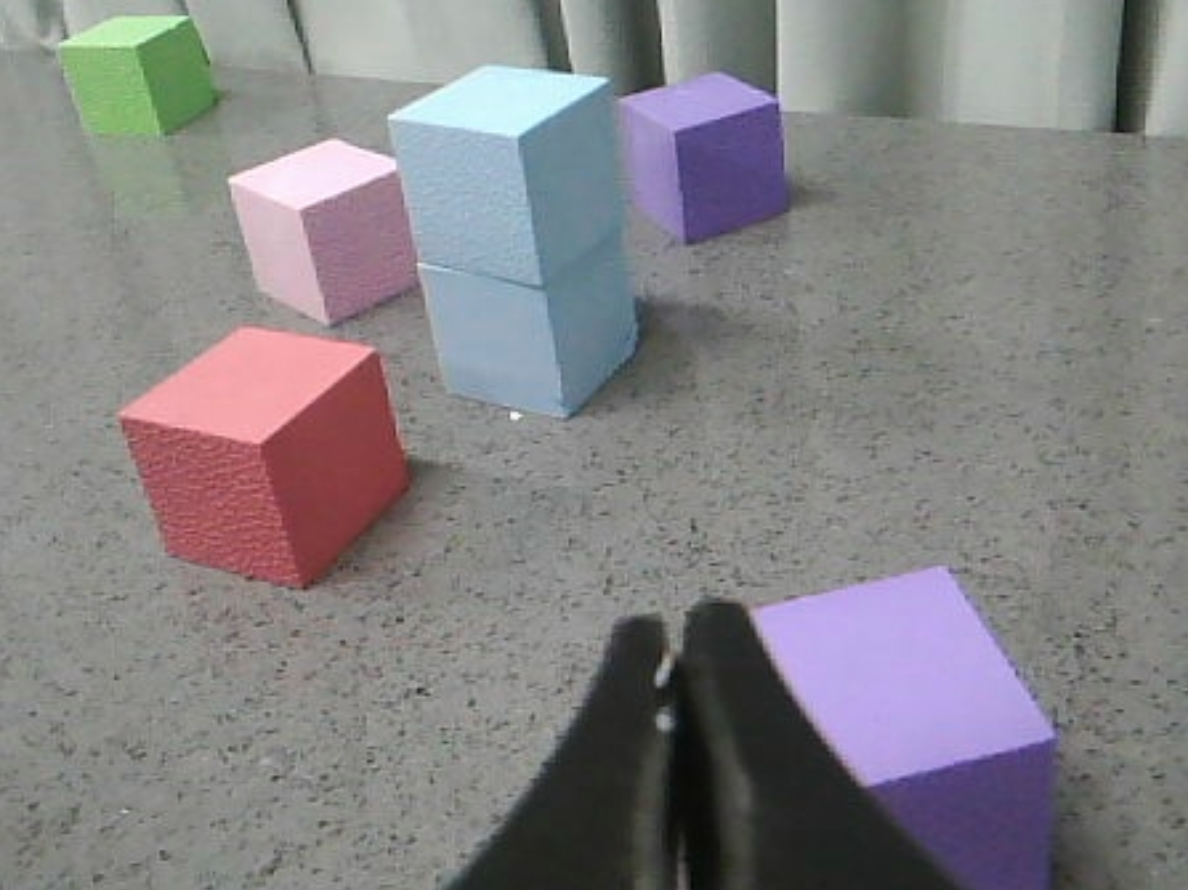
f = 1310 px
<question>Scanning the image left to right, which of the block at <267, 450> or the purple cube at <705, 136> would the arm reach last?
A: the block
B: the purple cube</question>
<answer>B</answer>
<question>To list the block at <267, 450> after the purple cube at <705, 136> when naming things across the image from one edge to the other, which edge, left or right, do you begin at?
A: right
B: left</question>
<answer>A</answer>
<question>Assuming the block at <267, 450> and the purple cube at <705, 136> were identical in real size, which would cover more pixels, the block at <267, 450> or the purple cube at <705, 136>?
A: the block
B: the purple cube</question>
<answer>A</answer>
